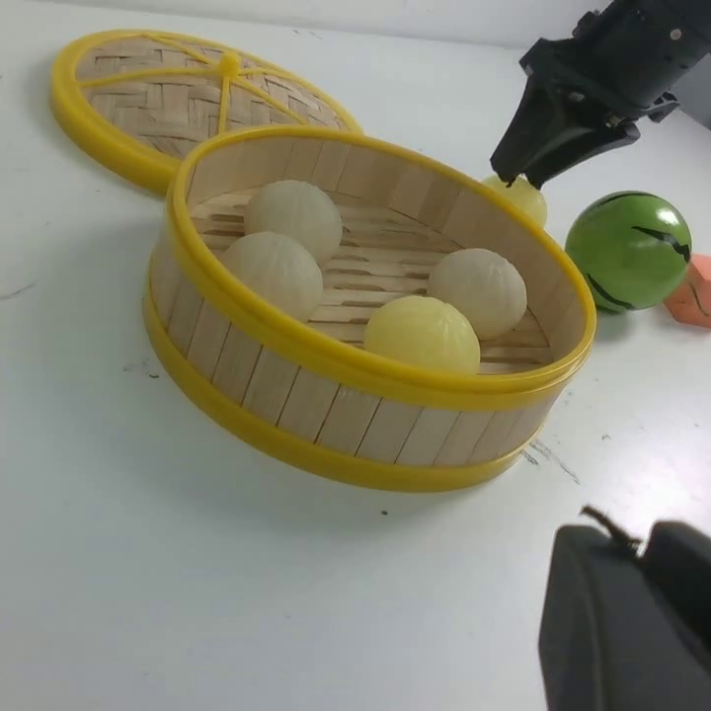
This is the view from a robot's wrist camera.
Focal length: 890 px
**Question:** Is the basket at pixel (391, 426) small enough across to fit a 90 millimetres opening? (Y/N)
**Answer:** N

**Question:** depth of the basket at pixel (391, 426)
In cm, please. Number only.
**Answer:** 37.4

